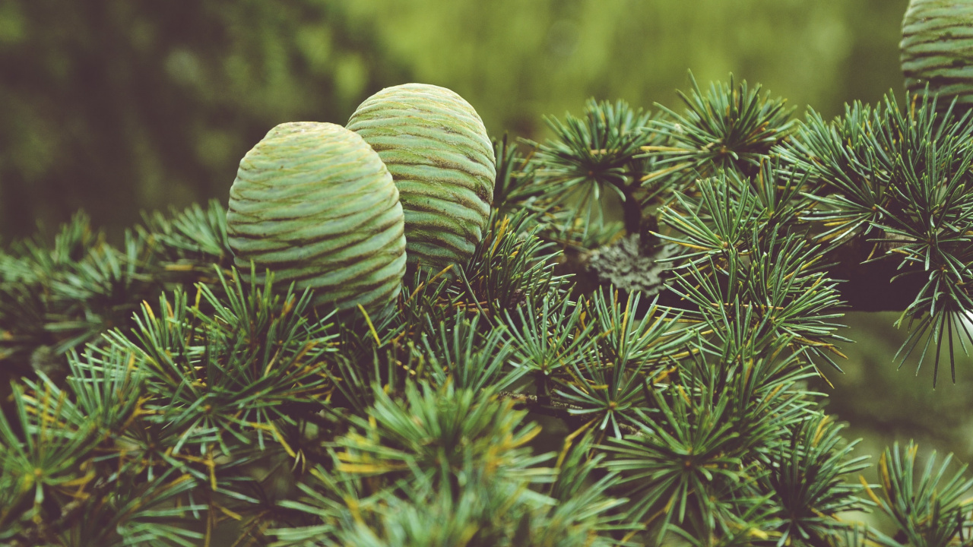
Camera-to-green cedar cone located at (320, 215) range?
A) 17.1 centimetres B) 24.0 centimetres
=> B
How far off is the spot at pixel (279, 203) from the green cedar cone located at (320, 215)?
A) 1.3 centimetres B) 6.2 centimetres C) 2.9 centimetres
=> A
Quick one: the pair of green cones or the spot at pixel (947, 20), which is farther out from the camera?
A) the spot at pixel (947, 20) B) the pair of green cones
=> A
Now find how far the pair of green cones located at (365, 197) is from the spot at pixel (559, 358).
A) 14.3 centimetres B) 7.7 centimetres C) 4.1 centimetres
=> B
